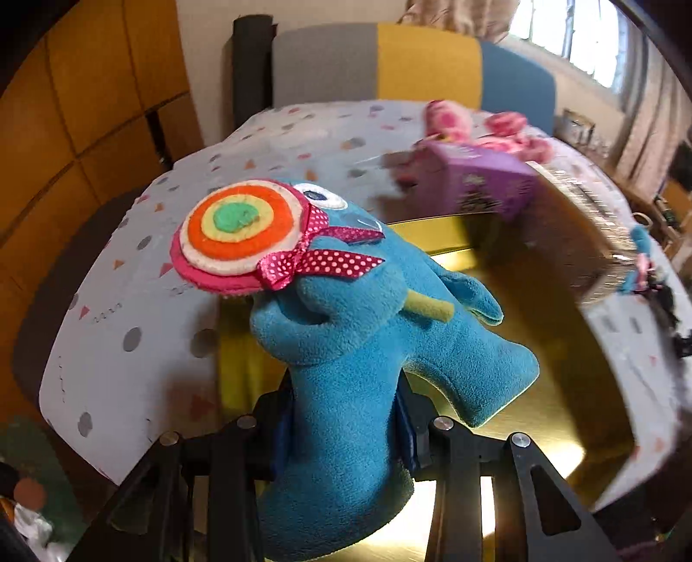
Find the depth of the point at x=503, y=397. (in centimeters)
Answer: Approx. 9.6 centimeters.
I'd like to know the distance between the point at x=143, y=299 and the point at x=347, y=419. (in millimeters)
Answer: Approx. 300 millimeters.
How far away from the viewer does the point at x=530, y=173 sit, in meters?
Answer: Approx. 0.207 meters.
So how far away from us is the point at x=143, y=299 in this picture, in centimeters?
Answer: Approx. 25.3 centimeters.
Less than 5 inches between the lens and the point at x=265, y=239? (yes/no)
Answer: Yes.
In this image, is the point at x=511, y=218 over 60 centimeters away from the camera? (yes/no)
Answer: No.
